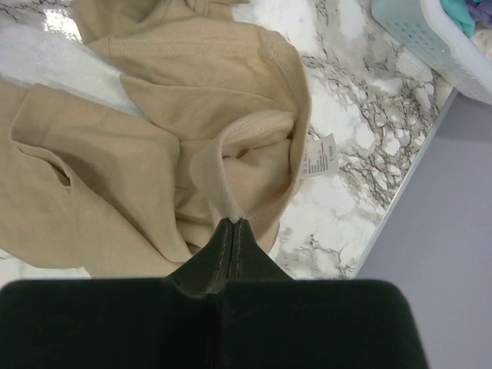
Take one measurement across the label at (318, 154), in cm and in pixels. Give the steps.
Physical size ≈ 3.7 cm
Opposite edges: (317, 140), (320, 174)
Apparent size = sqrt((320 - 317)^2 + (174 - 140)^2) = 34 px
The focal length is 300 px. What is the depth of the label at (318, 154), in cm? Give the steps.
Depth = focal length * physical size / apparent size = 300 * 3.7 / 34 = 32.6 cm
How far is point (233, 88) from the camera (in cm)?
25.5
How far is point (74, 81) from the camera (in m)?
0.241
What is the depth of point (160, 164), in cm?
22.8
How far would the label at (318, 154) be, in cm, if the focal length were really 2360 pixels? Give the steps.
Depth = focal length * physical size / apparent size = 2360 * 3.7 / 34 = 256.8 cm
